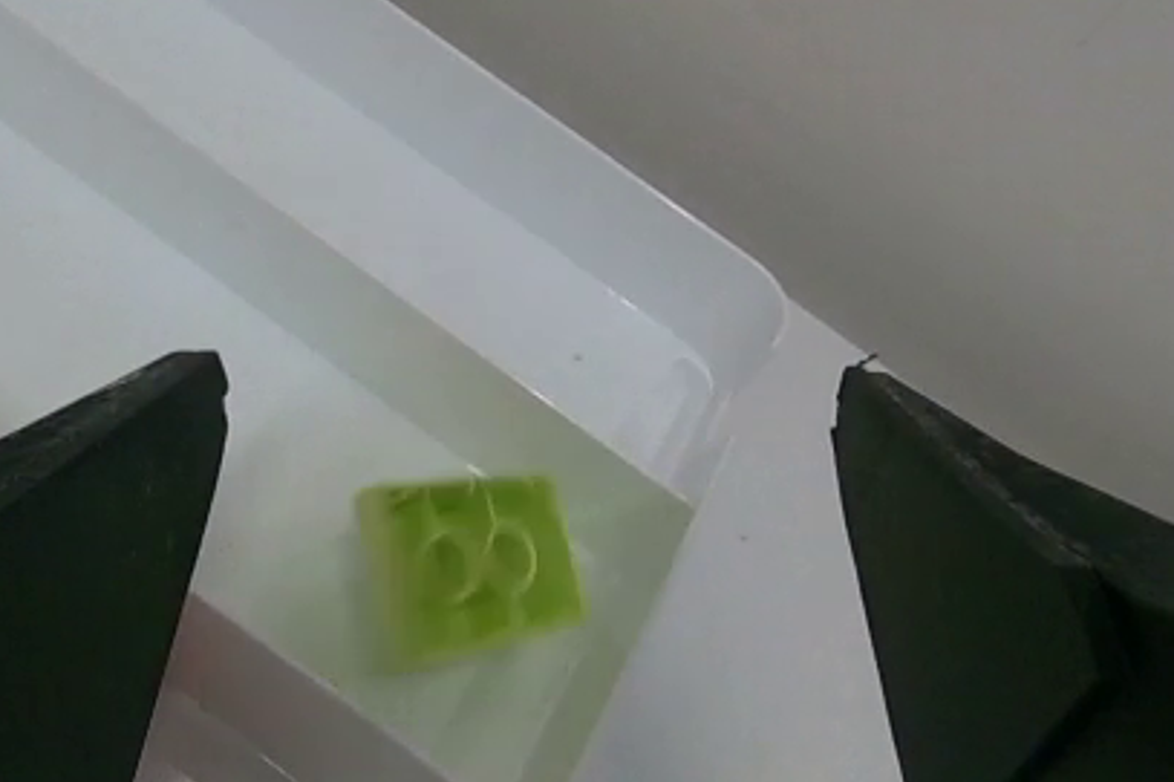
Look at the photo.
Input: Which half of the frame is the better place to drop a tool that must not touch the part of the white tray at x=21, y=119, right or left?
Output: Right
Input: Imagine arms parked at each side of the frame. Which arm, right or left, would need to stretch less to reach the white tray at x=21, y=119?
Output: Left
